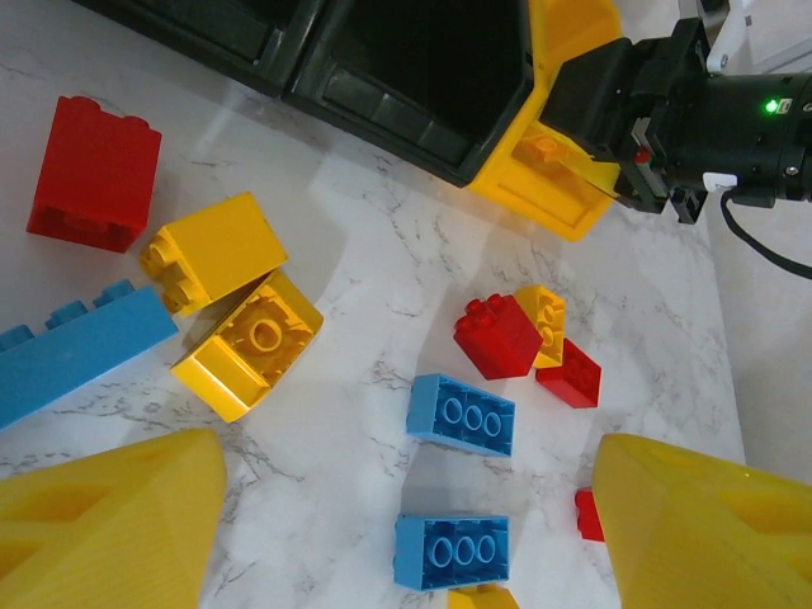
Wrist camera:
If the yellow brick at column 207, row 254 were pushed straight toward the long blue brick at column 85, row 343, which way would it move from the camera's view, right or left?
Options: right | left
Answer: left
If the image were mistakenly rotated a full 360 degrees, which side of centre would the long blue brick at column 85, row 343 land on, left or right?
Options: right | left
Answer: left
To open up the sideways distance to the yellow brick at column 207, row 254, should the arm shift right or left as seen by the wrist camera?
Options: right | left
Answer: right
